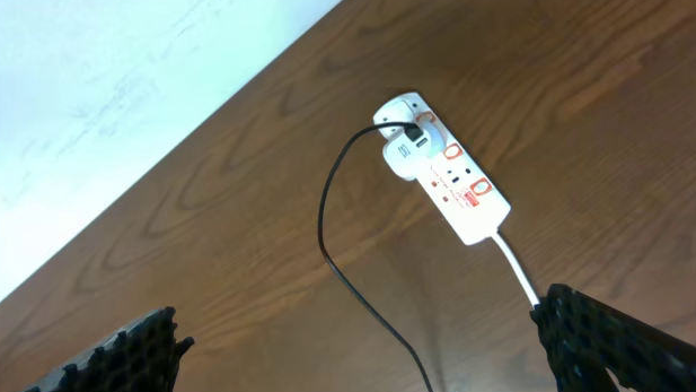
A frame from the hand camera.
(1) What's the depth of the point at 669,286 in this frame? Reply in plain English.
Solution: The camera is separated from the point at 669,286 by 35.6 cm.
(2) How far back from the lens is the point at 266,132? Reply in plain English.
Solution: The range from the camera to the point at 266,132 is 57.2 cm.
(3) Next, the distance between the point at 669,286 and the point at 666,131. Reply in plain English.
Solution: The vector from the point at 669,286 to the point at 666,131 has a length of 15.8 cm.
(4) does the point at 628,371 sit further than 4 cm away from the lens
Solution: yes
